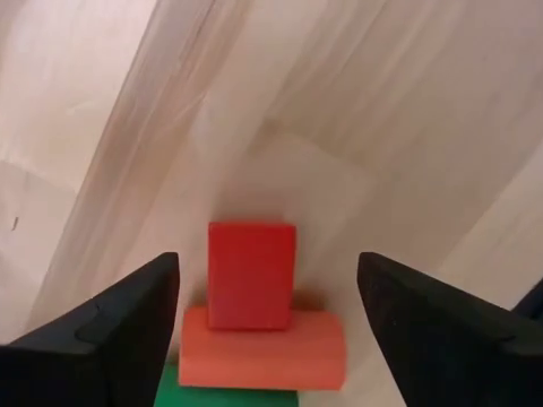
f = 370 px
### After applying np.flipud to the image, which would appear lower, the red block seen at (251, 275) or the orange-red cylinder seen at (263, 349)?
the red block

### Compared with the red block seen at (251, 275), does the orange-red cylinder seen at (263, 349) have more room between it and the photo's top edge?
yes

